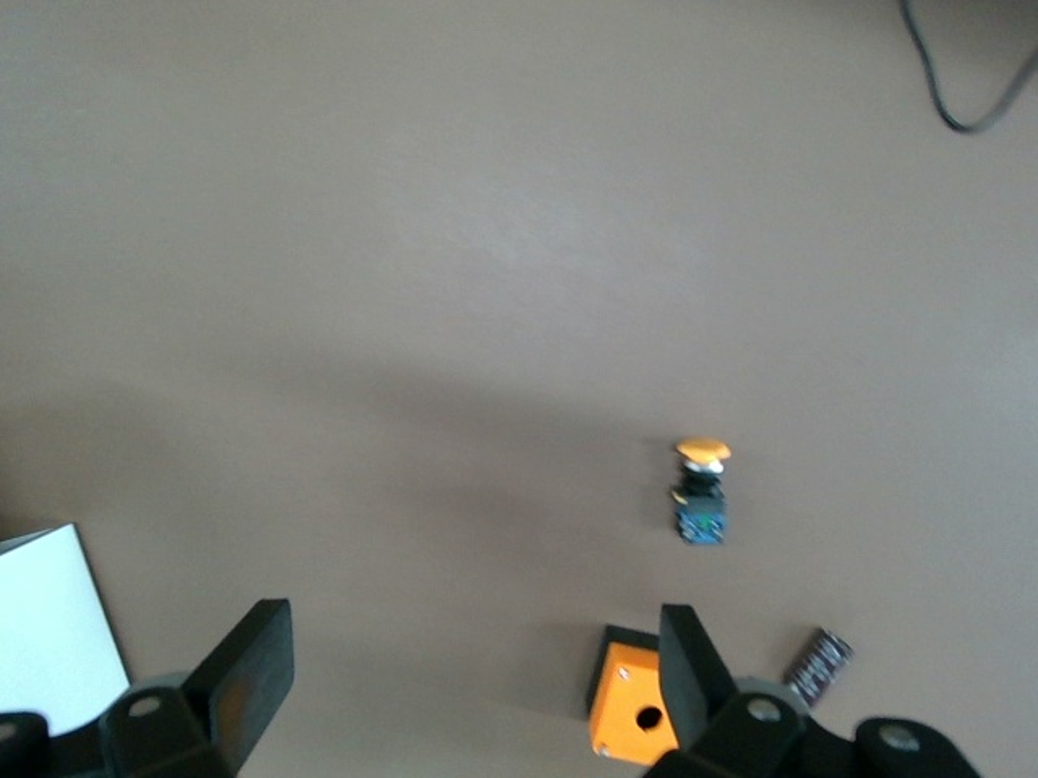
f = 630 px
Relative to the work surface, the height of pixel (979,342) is 0.0 cm.
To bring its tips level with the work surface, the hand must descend 35.0 cm.
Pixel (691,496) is 2.2 cm above the work surface.
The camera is 50.4 cm above the work surface.
